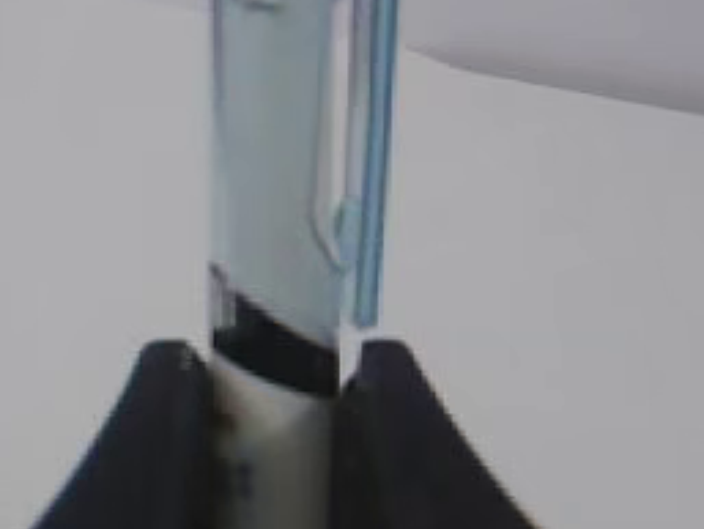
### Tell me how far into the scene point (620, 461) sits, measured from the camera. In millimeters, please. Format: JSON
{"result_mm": 475}

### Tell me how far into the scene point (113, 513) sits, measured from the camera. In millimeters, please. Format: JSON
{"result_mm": 89}

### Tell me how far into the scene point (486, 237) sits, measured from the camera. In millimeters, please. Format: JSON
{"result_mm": 634}

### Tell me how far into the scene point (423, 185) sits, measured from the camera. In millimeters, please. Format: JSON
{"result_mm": 689}

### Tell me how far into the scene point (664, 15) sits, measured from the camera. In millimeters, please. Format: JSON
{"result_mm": 842}

